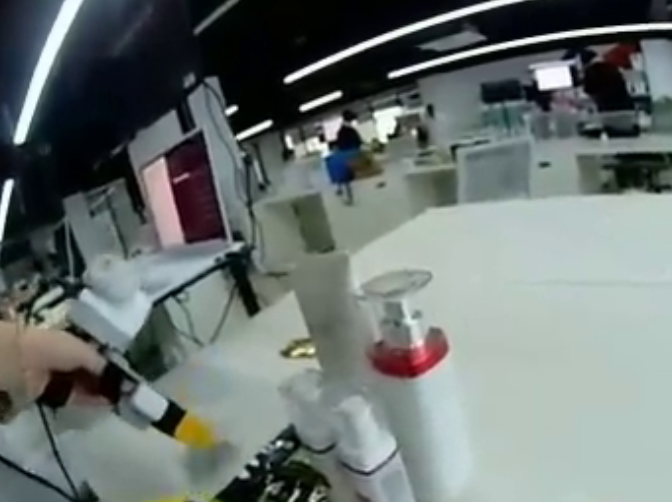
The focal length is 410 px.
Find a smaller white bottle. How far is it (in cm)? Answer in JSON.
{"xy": [369, 461], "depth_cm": 21.7}
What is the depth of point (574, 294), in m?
0.508
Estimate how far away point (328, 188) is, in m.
3.269
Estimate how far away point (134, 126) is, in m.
0.687
